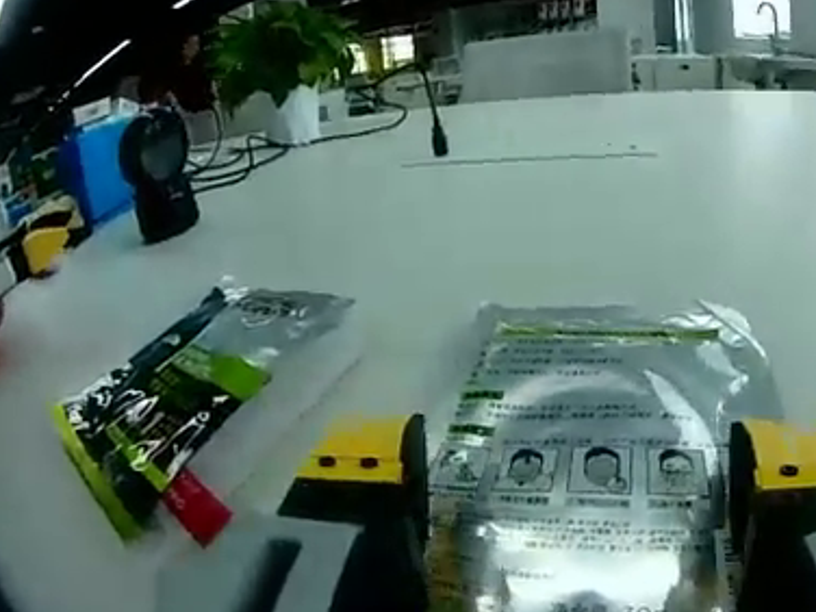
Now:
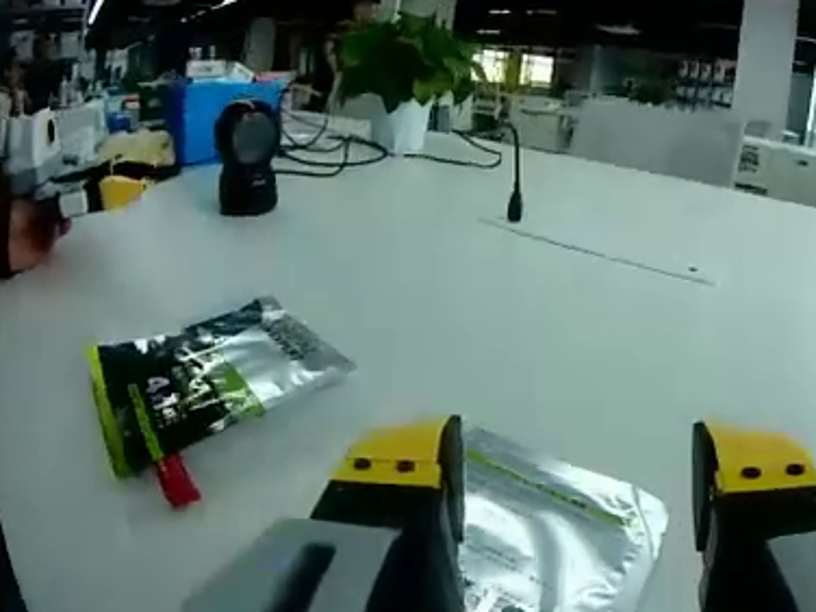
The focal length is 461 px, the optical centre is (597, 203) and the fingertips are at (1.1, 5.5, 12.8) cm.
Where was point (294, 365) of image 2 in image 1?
[284, 321]
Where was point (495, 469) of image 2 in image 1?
[560, 333]
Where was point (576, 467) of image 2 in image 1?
[634, 305]
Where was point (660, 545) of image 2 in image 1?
[758, 342]
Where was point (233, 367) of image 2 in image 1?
[216, 352]
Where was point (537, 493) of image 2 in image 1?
[611, 340]
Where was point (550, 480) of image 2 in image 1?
[619, 325]
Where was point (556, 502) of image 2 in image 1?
[635, 340]
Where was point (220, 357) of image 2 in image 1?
[197, 350]
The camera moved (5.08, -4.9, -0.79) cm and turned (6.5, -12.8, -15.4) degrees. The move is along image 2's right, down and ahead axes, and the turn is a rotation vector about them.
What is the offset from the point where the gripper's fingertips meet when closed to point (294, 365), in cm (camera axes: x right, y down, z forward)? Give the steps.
Match in image 1: (284, 321)
Lens distortion: too large to triangulate
Depth ≈ 19.7 cm
Right of the camera ≈ -16.3 cm
Down from the camera ≈ 8.7 cm
From the fingertips = (right, down, depth) - fingertips = (-16.3, 8.7, 19.7) - (1.1, 5.5, 12.8) = (-17.4, 3.2, 6.9) cm
Would the fingertips close on that exact spot? no
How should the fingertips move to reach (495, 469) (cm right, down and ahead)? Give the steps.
Match in image 1: (560, 333)
Lens distortion: too large to triangulate
Depth ≈ 18.1 cm
Right of the camera ≈ -4.6 cm
Down from the camera ≈ 12.2 cm
From the fingertips = (right, down, depth) - fingertips = (-4.6, 12.2, 18.1) - (1.1, 5.5, 12.8) = (-5.7, 6.7, 5.3) cm
Would the fingertips close on that exact spot? no
